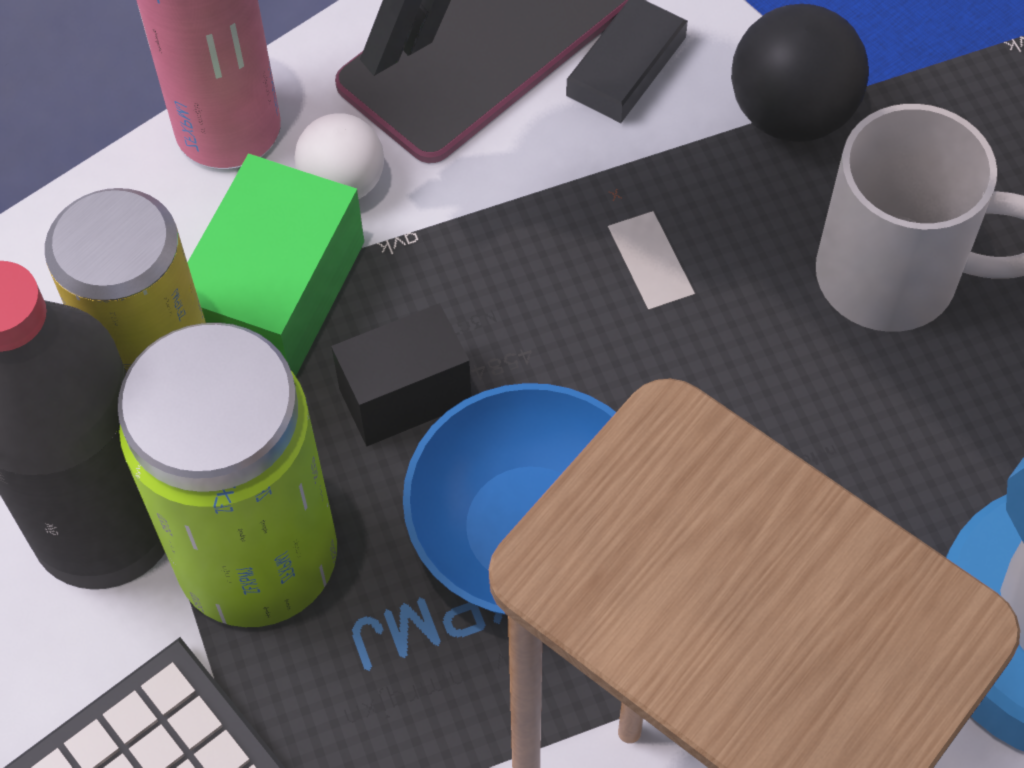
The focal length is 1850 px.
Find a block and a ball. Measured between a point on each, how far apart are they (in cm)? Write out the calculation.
Block: pixel (626, 58), depth ≈ 92.3 cm
Ball: pixel (800, 72), depth ≈ 86.4 cm
Gap across the image ≈ 7.9 cm
Depth gap = 92.3 − 86.4 = 5.9 cm
Distance = √(gap across the image² + depth gap²) = √(7.9² + 5.9²) = 9.9 cm
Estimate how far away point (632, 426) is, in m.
0.517
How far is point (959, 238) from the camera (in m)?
0.804
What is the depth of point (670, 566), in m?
0.496
